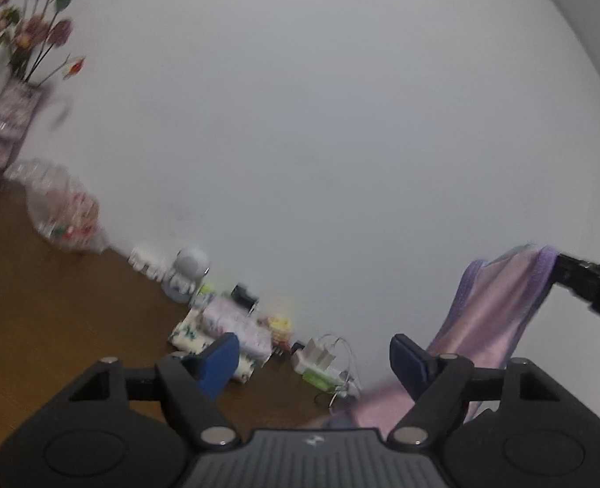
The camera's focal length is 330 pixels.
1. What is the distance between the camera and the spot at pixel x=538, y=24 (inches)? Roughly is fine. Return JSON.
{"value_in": 32}
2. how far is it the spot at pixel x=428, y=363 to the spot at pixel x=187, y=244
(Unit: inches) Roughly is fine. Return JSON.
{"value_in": 30}
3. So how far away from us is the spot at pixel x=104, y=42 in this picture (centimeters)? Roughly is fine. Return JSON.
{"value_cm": 63}
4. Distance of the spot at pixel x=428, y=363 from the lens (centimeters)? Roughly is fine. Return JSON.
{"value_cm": 10}
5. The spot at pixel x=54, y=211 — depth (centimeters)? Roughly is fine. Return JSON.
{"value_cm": 55}
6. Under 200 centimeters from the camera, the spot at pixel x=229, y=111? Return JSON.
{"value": true}
